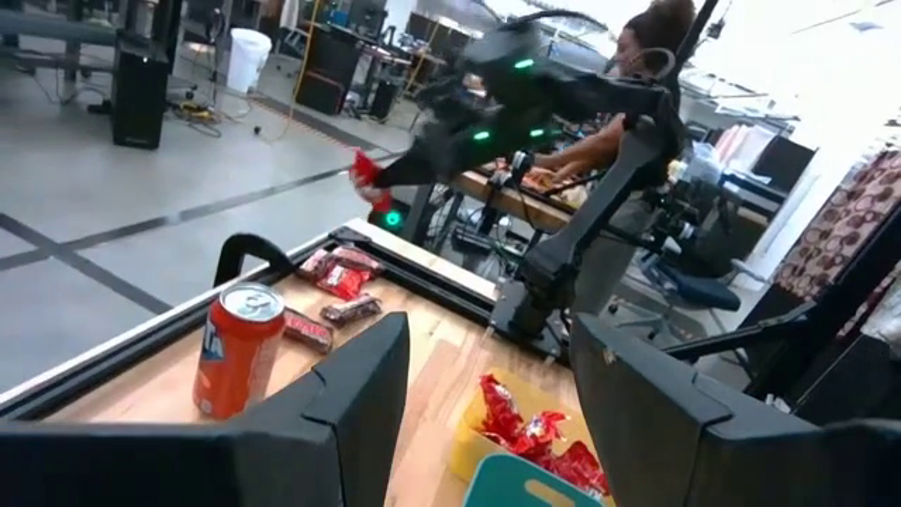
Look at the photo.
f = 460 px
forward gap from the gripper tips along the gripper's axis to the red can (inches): 9.7
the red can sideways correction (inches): 7.4 to the left
